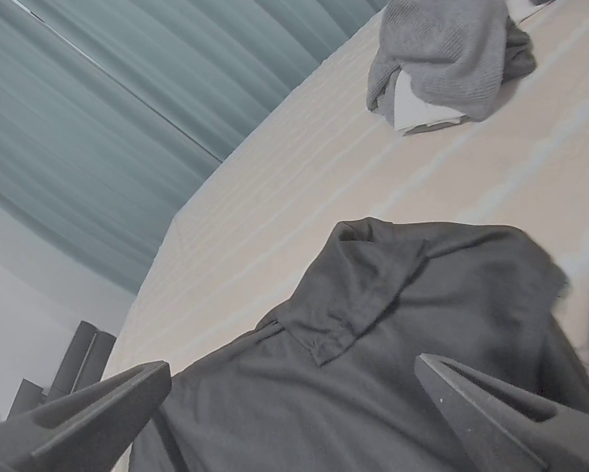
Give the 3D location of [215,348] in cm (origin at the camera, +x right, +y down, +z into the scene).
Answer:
(-10.5, 14.9, 33.5)

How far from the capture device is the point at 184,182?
159.8 cm

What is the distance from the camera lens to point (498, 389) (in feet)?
0.194

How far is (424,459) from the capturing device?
112 millimetres

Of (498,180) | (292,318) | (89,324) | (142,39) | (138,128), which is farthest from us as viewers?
(89,324)

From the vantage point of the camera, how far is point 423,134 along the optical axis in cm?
27.2

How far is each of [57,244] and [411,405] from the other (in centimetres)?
275.5

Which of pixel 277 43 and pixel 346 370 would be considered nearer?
pixel 346 370

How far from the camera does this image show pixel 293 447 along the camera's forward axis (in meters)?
0.172

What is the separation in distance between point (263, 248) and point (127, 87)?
144.5 cm

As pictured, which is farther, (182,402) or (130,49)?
(130,49)

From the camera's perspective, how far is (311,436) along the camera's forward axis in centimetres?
16.8

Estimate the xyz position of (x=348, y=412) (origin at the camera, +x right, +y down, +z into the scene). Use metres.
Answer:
(0.037, 0.119, 0.162)

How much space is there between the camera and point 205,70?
1201 millimetres

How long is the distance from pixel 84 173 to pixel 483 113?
2.065m

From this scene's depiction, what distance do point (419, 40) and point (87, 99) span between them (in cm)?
175.0

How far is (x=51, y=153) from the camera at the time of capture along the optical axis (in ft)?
4.494

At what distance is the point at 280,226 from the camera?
0.397 m

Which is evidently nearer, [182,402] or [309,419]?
[309,419]

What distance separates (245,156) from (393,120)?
69.1cm

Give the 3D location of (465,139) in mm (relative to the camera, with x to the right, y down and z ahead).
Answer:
(163, -91, 223)

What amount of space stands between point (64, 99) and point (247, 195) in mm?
1560

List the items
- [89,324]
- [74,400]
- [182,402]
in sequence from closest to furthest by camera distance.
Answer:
[74,400] < [182,402] < [89,324]
